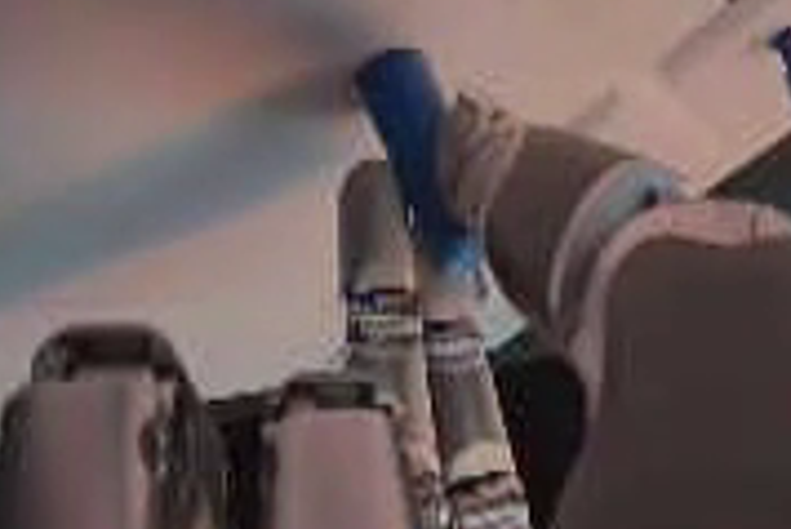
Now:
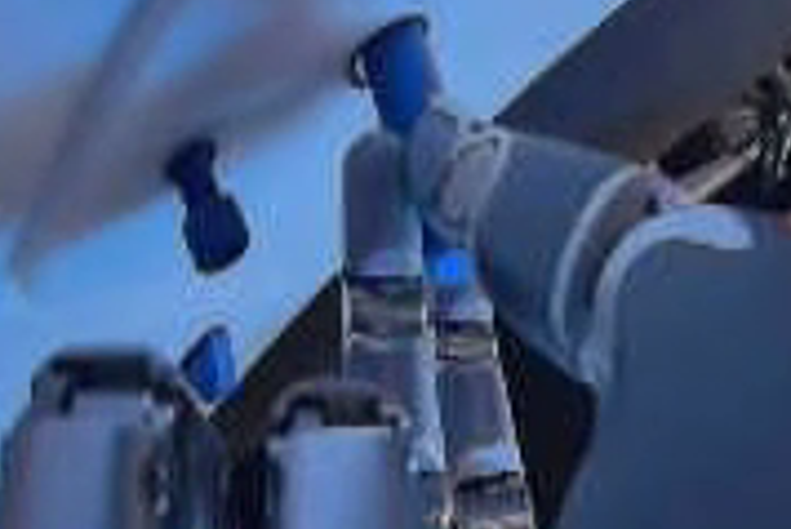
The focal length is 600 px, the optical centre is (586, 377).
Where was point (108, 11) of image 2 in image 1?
out of view
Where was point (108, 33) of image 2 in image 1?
out of view
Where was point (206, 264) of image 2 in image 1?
out of view
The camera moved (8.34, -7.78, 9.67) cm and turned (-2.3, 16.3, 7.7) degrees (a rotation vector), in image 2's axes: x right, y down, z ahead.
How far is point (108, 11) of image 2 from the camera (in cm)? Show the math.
Same point in image 1: out of view, so can't triangulate
Depth by eye ≈ 6.9 cm
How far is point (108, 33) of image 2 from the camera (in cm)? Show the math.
Same point in image 1: out of view, so can't triangulate
Depth by eye ≈ 7.2 cm
